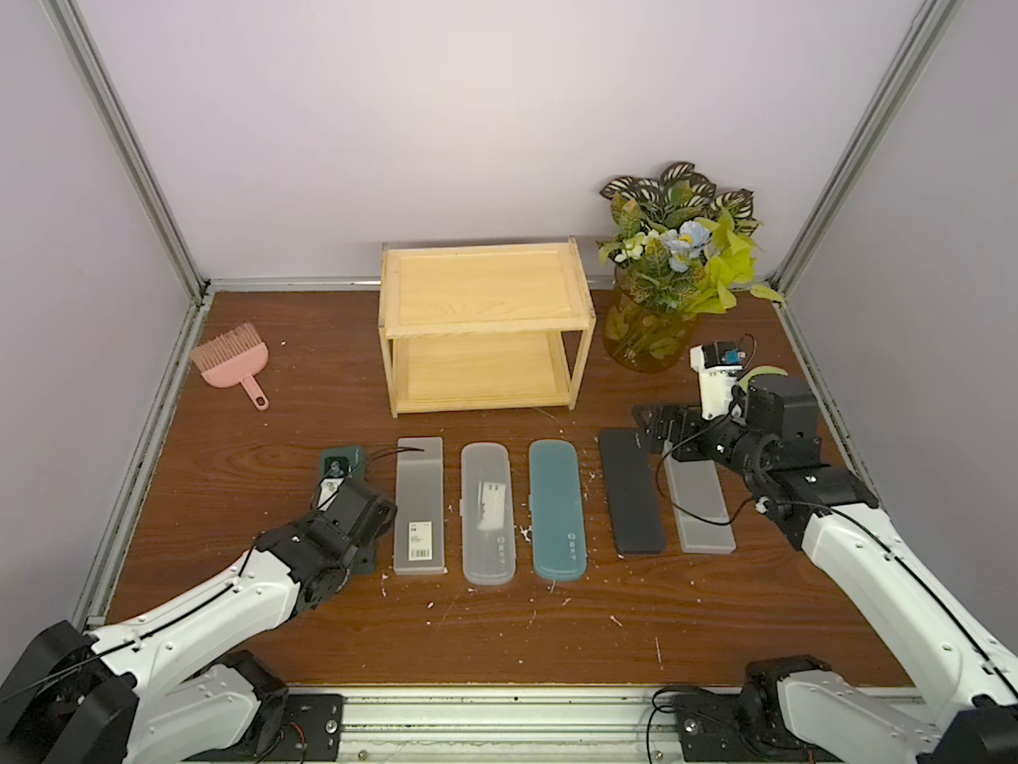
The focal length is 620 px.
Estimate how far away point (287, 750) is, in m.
0.73
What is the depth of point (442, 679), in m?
0.78
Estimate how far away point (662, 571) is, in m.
0.88
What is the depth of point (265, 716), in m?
0.65
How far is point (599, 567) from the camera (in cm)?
87.5
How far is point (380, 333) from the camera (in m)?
0.87
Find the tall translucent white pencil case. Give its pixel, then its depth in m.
(698, 494), 0.925 m
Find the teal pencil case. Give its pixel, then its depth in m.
(554, 464), 0.974 m
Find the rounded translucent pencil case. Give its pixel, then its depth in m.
(487, 511), 0.908 m
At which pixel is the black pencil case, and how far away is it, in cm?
(633, 508), 92.4 cm
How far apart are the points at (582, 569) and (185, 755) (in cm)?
52.4
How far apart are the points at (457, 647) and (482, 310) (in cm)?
46.0
